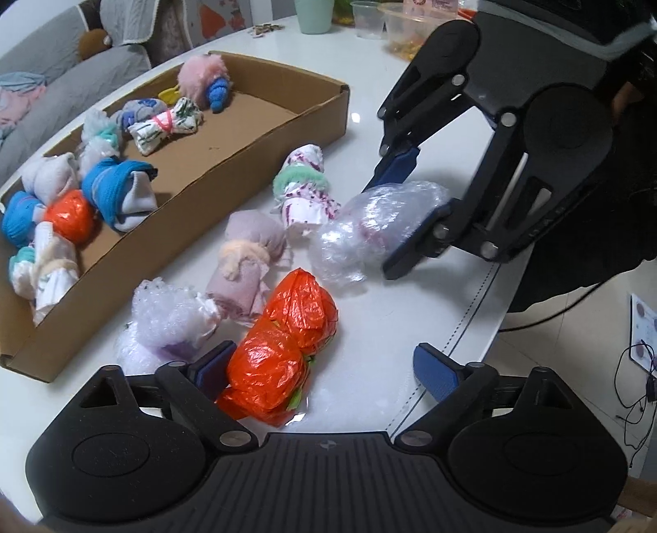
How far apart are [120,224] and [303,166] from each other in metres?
0.13

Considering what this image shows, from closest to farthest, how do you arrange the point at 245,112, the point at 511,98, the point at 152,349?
the point at 511,98, the point at 152,349, the point at 245,112

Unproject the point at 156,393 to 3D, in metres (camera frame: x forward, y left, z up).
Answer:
(0.084, 0.056, -0.037)

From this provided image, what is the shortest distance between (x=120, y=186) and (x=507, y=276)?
250mm

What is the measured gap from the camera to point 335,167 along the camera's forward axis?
0.21 m

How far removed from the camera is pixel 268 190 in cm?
20.1

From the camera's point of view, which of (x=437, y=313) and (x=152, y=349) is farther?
(x=437, y=313)

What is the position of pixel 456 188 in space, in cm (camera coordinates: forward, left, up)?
(20.6, -9.4, 6.8)

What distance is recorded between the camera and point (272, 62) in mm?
224

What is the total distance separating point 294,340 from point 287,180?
0.317 feet

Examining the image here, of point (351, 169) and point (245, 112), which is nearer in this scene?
point (351, 169)

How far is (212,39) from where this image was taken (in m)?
1.04

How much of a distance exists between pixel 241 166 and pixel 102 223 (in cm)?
12.7

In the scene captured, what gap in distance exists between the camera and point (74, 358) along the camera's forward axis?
0.14 meters

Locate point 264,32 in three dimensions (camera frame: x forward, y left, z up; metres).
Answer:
(0.427, 0.119, 0.464)

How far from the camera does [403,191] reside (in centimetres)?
14.3

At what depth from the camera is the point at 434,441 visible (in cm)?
5.9

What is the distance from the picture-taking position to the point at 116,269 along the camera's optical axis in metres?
0.14

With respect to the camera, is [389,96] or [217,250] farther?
[217,250]

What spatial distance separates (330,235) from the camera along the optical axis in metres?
0.15

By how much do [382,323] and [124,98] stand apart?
337 millimetres

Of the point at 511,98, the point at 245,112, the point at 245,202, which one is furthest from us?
the point at 245,112

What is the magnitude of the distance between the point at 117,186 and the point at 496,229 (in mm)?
206
